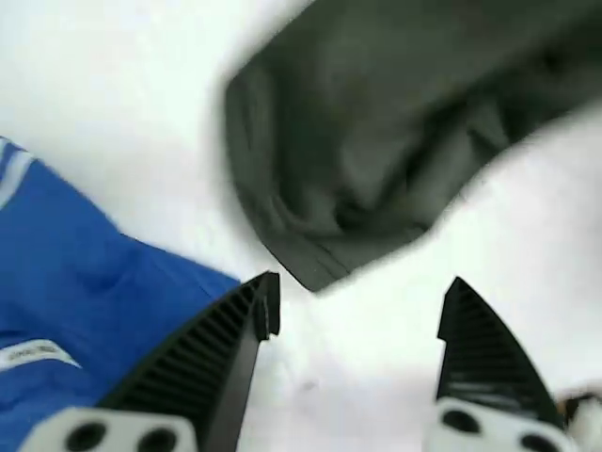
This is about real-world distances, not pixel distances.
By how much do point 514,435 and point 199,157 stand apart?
0.588ft

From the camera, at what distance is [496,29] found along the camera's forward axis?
0.182 m

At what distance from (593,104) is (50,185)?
254 millimetres

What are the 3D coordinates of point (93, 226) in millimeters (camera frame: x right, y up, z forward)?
(-100, 0, 207)

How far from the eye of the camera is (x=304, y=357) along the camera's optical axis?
9.83 inches

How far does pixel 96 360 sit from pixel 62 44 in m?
0.149

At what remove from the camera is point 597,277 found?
22.4 centimetres

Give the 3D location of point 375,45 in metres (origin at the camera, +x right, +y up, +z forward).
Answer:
(0.033, 0.079, 0.187)

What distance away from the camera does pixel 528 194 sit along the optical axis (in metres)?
0.210

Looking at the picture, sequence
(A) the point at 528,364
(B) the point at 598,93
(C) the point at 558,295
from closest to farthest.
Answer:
1. (A) the point at 528,364
2. (B) the point at 598,93
3. (C) the point at 558,295

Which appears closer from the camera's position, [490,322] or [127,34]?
[490,322]

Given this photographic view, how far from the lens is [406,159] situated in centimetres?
20.5

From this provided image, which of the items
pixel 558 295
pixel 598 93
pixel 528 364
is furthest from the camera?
pixel 558 295

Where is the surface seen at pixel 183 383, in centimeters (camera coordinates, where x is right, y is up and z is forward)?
(-2.4, -3.2, 8.7)

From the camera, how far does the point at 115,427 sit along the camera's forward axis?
0.071 meters

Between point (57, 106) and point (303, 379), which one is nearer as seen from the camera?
point (57, 106)

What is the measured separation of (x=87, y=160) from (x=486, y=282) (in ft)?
0.711

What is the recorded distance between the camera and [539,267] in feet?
0.732

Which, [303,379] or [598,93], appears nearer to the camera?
[598,93]

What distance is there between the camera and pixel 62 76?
0.666 feet

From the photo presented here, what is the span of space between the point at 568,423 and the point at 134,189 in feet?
0.942

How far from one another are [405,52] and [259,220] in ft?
0.340

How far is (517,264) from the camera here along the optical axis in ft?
0.732
